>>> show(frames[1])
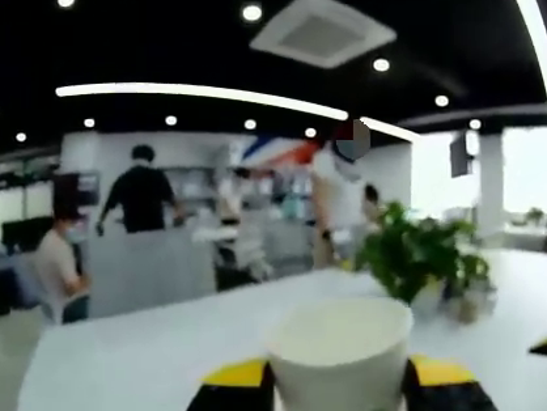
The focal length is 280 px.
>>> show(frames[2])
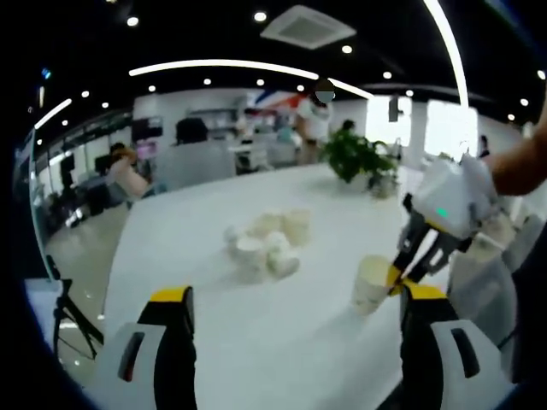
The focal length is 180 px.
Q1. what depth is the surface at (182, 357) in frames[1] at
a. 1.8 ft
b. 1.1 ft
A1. a. 1.8 ft

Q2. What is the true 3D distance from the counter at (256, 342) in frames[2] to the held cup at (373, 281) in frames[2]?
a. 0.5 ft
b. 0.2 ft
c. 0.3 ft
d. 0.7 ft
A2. d. 0.7 ft

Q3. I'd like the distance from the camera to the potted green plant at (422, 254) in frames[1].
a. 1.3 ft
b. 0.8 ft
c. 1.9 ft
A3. c. 1.9 ft

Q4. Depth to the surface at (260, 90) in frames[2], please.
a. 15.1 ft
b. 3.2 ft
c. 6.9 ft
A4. a. 15.1 ft

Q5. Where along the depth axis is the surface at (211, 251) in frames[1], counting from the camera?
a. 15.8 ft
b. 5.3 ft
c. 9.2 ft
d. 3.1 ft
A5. c. 9.2 ft

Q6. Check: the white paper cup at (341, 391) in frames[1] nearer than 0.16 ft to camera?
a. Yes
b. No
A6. b. No

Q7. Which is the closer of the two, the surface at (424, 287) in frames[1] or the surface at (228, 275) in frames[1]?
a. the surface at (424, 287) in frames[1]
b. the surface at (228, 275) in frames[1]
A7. a. the surface at (424, 287) in frames[1]

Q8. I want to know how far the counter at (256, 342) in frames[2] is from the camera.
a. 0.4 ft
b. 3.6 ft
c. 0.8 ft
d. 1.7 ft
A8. c. 0.8 ft

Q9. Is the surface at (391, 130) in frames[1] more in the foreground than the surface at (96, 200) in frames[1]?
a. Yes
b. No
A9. b. No

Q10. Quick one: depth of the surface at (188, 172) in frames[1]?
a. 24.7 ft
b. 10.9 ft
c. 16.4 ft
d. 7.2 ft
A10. c. 16.4 ft

